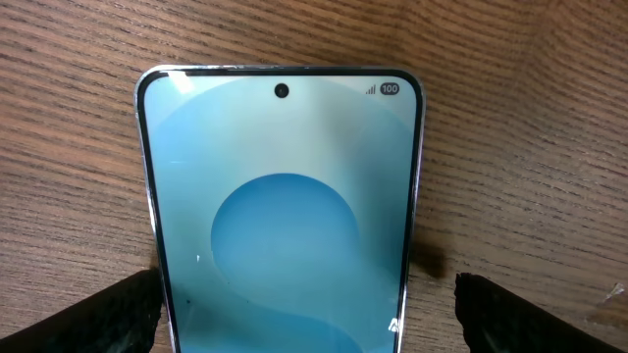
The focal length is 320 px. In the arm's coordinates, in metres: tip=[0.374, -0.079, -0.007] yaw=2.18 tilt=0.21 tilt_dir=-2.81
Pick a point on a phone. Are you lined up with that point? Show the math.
Phone: at (285, 216)
Going straight down, the gripper lands at: (311, 289)
Offset right in the image ≈ -0.008 m
Offset up in the image ≈ 0.024 m
Image right, in the arm's axes = (cos(yaw), sin(yaw)) = (cos(2.18), sin(2.18)) = (-0.572, 0.820)
Image up, in the arm's axes = (-sin(yaw), cos(yaw)) = (-0.820, -0.572)
Move = offset right * image right + offset up * image up = -0.008 * (-0.572, 0.820) + 0.024 * (-0.820, -0.572) = (-0.015, -0.020) m
New position = tip + move = (0.374, -0.079) + (-0.015, -0.020) = (0.359, -0.099) m
Length of the move = sqrt((-0.015)^2 + (-0.020)^2) = 0.025 m
Lined up (within 0.02 m)? 0.025 >= 0.02, so no
